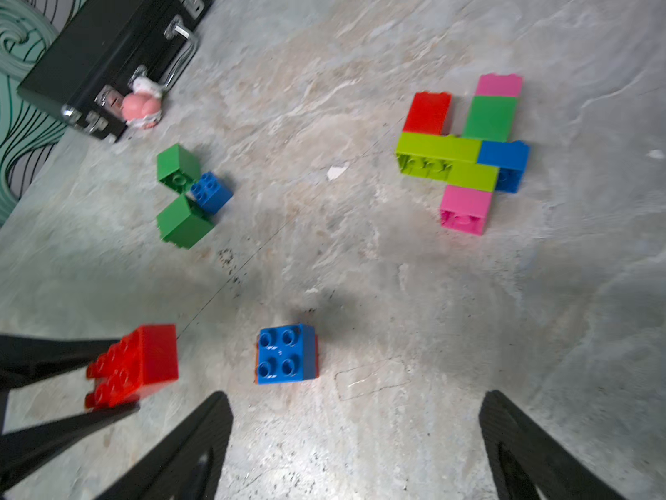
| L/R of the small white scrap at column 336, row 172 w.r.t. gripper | left |
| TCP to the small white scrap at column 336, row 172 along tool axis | 22.6 centimetres |
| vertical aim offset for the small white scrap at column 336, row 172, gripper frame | up: 2.3 centimetres |
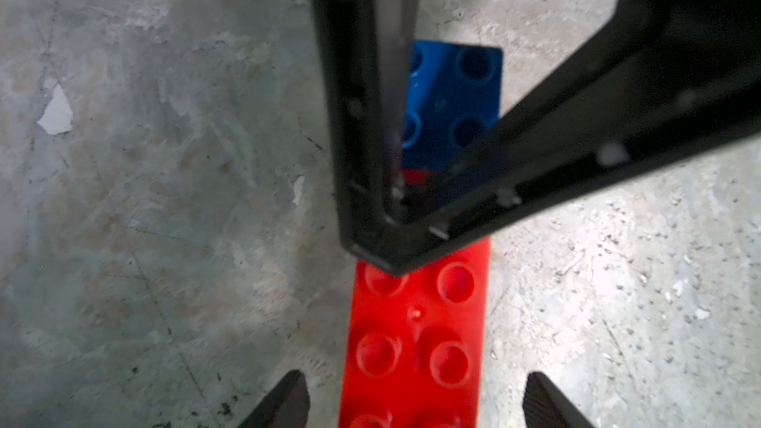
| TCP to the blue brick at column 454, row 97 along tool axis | 1.9 centimetres |
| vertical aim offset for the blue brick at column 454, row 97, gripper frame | up: 7.1 centimetres |
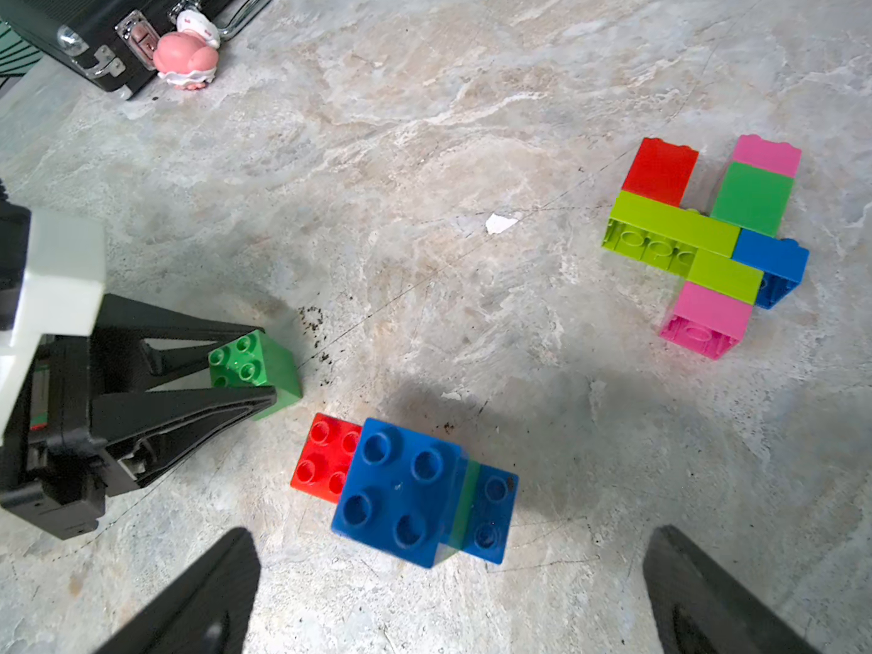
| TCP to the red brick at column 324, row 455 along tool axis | 8.1 centimetres |
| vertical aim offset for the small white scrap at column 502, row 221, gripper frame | up: 0.7 centimetres |
